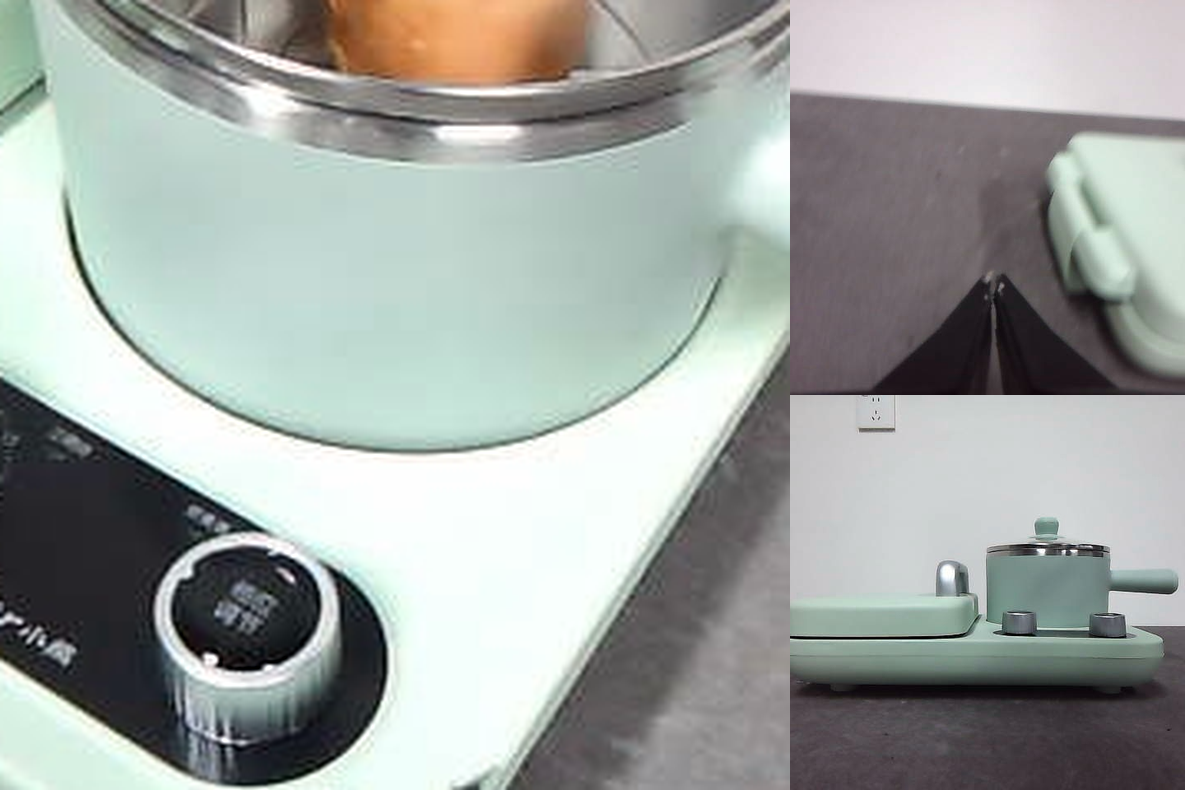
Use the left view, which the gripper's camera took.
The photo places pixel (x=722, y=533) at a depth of 37 centimeters.
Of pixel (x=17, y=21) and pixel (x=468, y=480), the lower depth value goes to pixel (x=468, y=480).
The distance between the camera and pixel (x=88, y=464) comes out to 30 centimeters.
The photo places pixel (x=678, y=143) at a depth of 26 centimeters.
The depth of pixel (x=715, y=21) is 32 centimeters.
